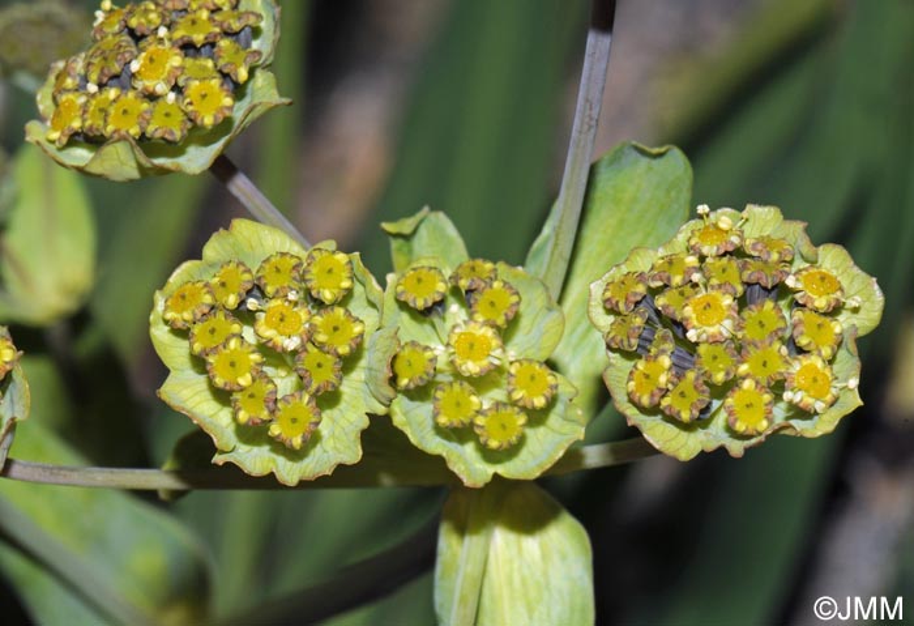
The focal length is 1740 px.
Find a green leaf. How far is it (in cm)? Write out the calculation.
Pixel: (606, 241)
Opposite edges: (562, 371), (653, 149)
Span in pixels = sqrt((653 - 562)^2 + (371 - 149)^2) = 240 px
Physical span: about 1.5 cm
Depth = focal length * physical span / span in pixels = 1740 * 1.5 / 240 = 10.9 cm
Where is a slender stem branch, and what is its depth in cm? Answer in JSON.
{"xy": [253, 197], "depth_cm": 9.9}
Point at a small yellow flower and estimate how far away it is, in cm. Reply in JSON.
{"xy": [748, 408], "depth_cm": 9.0}
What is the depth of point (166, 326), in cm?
9.6
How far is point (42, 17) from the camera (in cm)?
12.4
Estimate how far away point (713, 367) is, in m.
0.091
